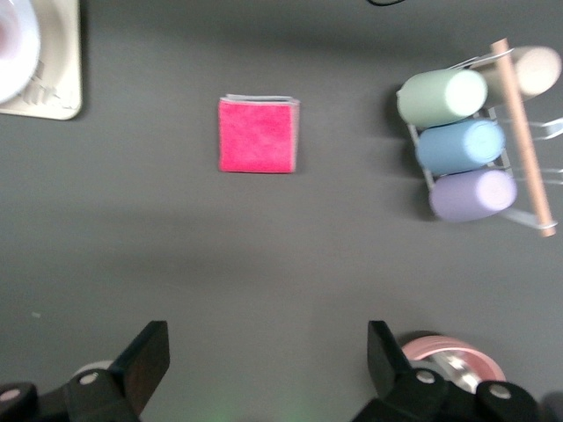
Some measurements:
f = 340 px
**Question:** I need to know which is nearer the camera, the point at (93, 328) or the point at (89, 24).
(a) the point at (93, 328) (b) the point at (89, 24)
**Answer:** b

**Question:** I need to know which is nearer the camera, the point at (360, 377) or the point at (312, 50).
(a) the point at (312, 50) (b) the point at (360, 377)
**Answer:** a

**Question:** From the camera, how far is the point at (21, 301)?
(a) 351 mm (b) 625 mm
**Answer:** b

